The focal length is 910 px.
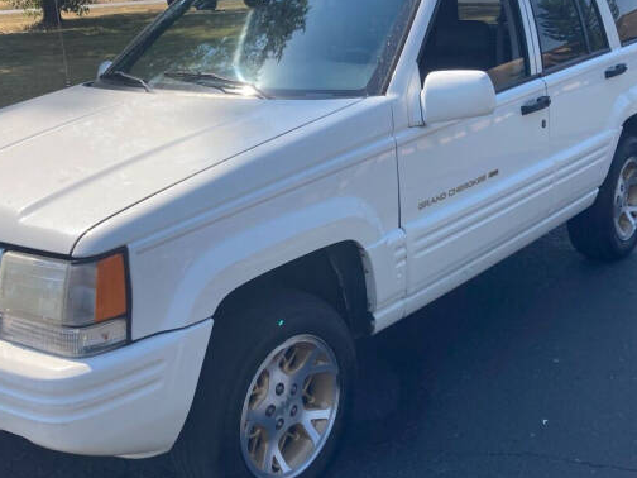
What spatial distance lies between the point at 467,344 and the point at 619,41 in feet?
6.75

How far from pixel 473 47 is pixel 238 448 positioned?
7.35ft

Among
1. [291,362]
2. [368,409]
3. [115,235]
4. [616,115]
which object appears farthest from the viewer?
[616,115]

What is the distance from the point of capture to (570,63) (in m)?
4.81

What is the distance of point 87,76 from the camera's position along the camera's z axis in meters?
14.6

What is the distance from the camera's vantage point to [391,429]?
3.87 meters

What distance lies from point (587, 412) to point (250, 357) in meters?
1.71

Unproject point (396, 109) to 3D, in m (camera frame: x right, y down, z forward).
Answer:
(0.30, -0.51, 3.57)

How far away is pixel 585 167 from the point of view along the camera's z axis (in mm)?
4998

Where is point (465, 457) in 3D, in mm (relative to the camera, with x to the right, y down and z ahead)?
(580, 860, 3641)

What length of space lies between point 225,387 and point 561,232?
4.12 metres

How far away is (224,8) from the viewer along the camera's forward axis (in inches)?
176

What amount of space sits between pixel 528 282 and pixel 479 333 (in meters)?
0.83

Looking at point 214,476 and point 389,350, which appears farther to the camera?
point 389,350

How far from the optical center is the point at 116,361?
2.65 m

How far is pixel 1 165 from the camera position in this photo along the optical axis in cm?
320

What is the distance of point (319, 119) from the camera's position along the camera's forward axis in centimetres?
335

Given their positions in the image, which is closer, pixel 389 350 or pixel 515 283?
pixel 389 350

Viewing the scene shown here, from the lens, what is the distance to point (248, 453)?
316 cm

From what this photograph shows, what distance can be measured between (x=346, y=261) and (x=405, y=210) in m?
0.33

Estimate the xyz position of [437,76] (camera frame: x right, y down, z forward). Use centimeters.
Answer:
(47, -64, 358)

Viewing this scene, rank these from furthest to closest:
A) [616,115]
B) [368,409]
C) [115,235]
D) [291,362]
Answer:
[616,115] > [368,409] > [291,362] > [115,235]
